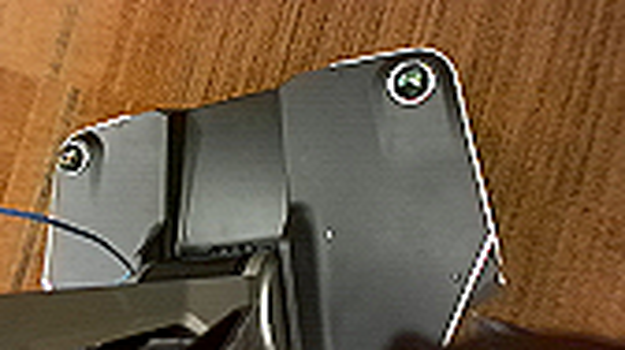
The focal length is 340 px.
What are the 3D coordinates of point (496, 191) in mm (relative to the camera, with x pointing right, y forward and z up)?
(338, 614, -31)

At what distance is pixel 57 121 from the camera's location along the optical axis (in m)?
0.923

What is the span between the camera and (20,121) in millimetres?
954

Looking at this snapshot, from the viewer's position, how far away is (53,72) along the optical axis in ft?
3.076

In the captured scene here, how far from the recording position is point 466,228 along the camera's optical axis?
0.371m

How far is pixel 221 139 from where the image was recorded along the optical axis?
0.522m

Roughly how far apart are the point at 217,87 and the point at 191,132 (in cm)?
28.4

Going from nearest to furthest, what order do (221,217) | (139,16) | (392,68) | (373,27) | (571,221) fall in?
(392,68), (221,217), (571,221), (373,27), (139,16)

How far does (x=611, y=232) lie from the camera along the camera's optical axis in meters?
0.569

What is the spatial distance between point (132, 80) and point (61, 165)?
0.392 m

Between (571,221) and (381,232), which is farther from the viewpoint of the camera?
(571,221)

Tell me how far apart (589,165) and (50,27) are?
1.344 metres

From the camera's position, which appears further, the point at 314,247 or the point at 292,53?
the point at 292,53

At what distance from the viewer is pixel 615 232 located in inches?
22.36

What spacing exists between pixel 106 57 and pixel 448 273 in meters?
0.966

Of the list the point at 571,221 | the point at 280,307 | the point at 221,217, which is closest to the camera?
the point at 280,307

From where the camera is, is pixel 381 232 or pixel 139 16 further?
pixel 139 16

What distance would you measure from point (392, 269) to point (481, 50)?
485 millimetres

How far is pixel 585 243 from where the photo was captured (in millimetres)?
577

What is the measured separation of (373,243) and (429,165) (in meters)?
0.113

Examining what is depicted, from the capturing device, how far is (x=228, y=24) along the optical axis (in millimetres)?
791

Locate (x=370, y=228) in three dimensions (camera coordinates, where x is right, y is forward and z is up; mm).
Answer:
(69, 398, -64)

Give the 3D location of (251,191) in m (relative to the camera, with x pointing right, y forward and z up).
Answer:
(-0.088, 0.486, -0.024)
